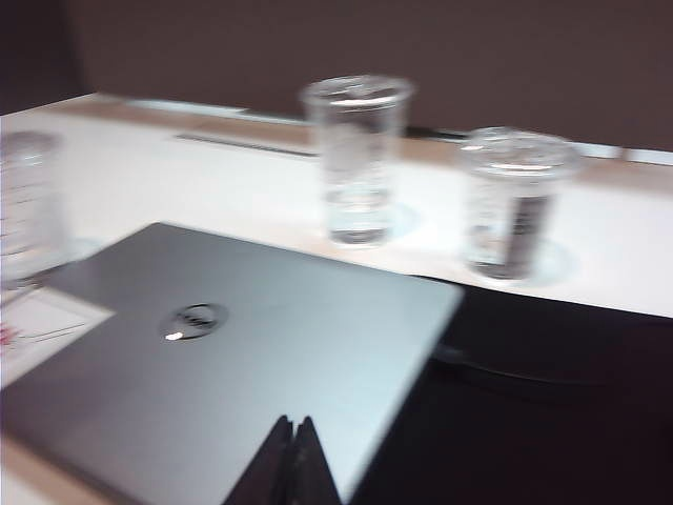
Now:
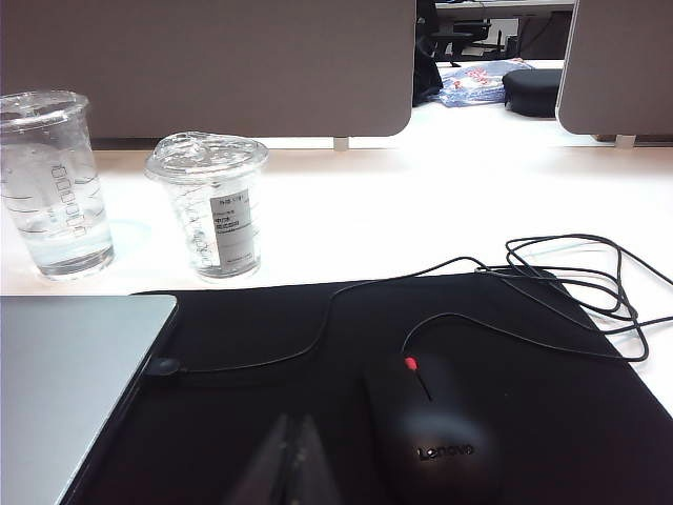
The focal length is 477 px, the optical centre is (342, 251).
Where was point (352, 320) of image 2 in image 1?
[655, 361]
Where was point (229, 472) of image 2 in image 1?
[523, 486]
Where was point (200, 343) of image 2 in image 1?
[478, 340]
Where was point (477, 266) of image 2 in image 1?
out of view
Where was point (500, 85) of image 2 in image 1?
out of view
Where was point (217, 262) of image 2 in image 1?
[497, 261]
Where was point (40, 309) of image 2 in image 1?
[338, 272]
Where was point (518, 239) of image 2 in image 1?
out of view
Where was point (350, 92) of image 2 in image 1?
[650, 98]
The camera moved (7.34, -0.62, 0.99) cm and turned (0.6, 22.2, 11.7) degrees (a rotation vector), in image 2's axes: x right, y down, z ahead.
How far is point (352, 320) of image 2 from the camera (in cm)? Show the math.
Match in image 1: (655, 361)
Lens distortion: small
With the camera's turn undone = (655, 361) rotated by (-0.6, -22.2, -11.7) degrees = (450, 310)
Disparity in x = 450 - 352 = 98 px
Pixels from centre = 450 - 342 = 108 px
Depth = (focal length * move right - pixels from centre * move ahead) / disparity = (477 * 7.34 - 108 * 0.99) / 98 = (3501.18 - 106.92) / 98 = 3394.26 / 98 = 34.6 cm
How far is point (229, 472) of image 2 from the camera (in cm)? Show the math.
Match in image 1: (523, 486)
Lens distortion: small
With the camera's turn undone = (523, 486) rotated by (-0.6, -22.2, -11.7) degrees = (372, 452)
Disparity in x = 372 - 229 = 143 px
Pixels from centre = 372 - 342 = 30 px
Depth = (focal length * move right - pixels from centre * move ahead) / disparity = (477 * 7.34 - 30 * 0.99) / 143 = (3501.18 - 29.7) / 143 = 3471.48 / 143 = 24.3 cm
